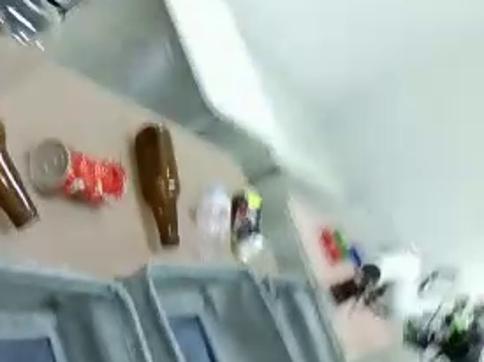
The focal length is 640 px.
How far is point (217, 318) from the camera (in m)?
0.863
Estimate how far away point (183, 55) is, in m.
1.439
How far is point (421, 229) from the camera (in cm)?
378.1
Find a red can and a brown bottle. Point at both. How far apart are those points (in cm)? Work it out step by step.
Red can: pixel (62, 169), depth ~ 64.3 cm
Brown bottle: pixel (155, 164), depth ~ 88.2 cm
Difference across the image ~ 9.4 cm
Depth difference = 88.2 - 64.3 = 23.9 cm
Straight-line distance = sqrt(difference across the image**2 + depth difference**2) = sqrt(9.4**2 + 23.9**2) = 25.7 cm
